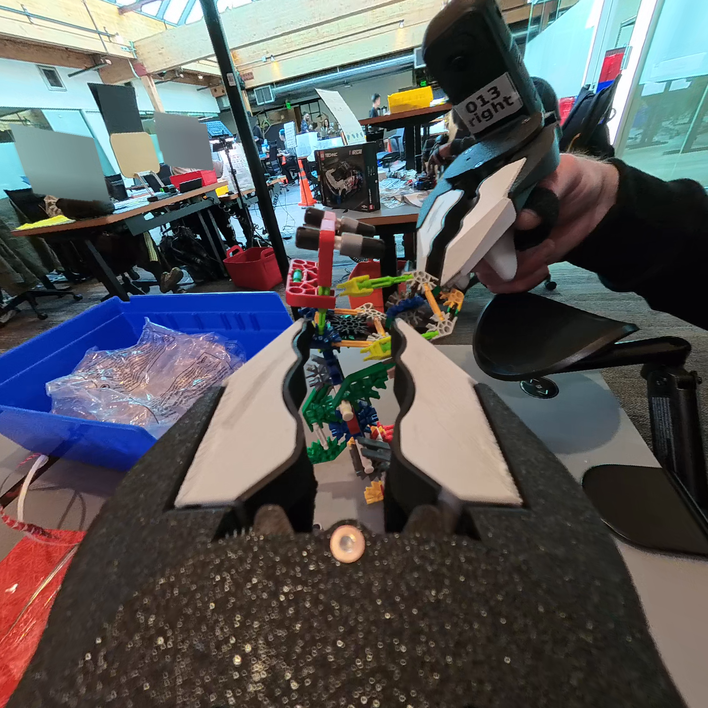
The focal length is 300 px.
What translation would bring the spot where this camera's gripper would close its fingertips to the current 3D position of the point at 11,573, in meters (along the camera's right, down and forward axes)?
(-0.266, 0.186, 0.079)

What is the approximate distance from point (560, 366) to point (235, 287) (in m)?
2.876

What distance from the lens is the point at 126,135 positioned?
184.9cm

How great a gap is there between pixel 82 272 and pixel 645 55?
16.201 feet

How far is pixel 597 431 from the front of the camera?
10.35 inches

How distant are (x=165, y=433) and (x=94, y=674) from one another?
4.6 cm

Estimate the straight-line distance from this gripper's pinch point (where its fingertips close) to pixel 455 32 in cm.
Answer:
19.1

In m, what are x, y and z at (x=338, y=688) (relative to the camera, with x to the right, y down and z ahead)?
(-0.002, 0.042, 0.037)

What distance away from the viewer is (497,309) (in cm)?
28.1

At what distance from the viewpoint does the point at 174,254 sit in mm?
2731

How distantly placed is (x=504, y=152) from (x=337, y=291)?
7.006ft

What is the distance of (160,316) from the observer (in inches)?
17.03

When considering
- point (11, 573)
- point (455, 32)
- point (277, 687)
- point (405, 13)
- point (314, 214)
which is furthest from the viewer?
point (405, 13)

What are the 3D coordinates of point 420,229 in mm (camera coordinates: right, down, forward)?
(49, -91, 217)

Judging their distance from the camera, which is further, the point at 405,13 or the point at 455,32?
the point at 405,13

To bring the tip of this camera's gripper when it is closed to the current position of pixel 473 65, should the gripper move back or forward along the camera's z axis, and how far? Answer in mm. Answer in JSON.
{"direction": "forward", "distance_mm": 42}

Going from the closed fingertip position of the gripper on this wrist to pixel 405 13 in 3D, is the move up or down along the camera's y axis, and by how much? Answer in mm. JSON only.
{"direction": "up", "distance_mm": 5481}

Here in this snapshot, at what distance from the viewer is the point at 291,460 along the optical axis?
0.229 feet

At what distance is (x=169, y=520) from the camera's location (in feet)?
0.192

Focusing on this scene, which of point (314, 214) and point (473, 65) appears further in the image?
point (473, 65)

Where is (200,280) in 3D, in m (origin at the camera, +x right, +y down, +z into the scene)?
(-1.511, -0.729, 2.930)

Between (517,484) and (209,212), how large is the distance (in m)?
3.273

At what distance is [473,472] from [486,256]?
0.161m

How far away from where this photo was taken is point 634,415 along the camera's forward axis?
42.31 inches

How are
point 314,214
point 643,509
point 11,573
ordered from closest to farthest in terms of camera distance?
point 314,214 → point 643,509 → point 11,573

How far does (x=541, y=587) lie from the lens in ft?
0.151

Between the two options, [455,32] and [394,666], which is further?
[455,32]
